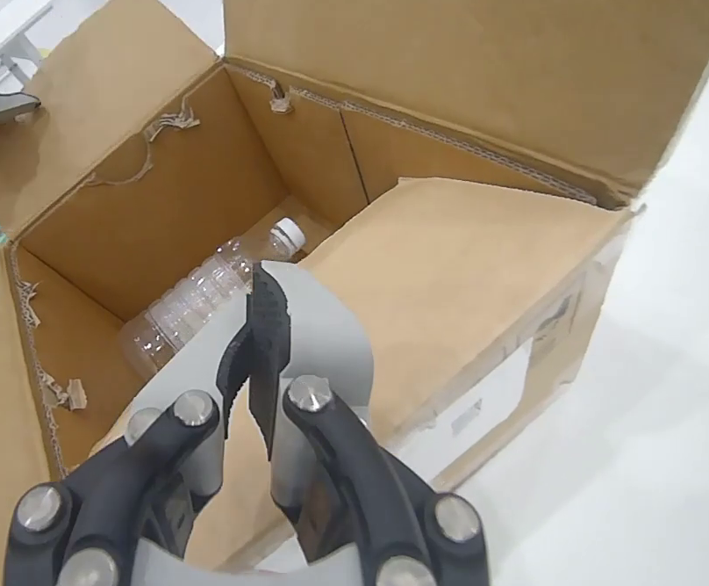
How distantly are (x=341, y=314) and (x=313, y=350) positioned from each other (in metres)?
0.012

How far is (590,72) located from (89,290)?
0.379 m

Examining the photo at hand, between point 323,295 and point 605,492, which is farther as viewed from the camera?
point 605,492

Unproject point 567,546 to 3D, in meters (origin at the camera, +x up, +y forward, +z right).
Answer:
(-0.134, 0.241, 0.112)

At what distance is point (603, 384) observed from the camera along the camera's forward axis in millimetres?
281

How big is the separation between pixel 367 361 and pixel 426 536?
0.038 metres

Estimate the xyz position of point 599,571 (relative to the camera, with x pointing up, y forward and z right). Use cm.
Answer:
(-14.2, 23.2, 12.5)

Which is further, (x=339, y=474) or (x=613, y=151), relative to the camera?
(x=613, y=151)

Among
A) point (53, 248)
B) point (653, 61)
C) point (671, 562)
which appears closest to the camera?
point (653, 61)

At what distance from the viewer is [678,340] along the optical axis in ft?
0.931

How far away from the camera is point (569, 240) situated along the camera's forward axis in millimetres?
167

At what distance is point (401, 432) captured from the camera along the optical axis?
14.7cm

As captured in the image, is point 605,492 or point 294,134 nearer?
point 605,492

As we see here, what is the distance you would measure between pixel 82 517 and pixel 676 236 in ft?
1.223

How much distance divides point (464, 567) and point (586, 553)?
0.724ft

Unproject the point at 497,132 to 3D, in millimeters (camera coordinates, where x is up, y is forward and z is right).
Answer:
(67, 191, 59)

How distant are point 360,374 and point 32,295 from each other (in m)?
0.274

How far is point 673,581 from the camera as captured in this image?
8.80 inches

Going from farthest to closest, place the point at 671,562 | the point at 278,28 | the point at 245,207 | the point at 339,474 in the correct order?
the point at 245,207 → the point at 278,28 → the point at 671,562 → the point at 339,474

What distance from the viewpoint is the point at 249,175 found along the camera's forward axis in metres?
0.388

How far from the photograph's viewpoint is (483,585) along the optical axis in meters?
0.066

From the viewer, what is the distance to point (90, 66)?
1.048 feet

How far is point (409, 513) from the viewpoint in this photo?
6.9 cm
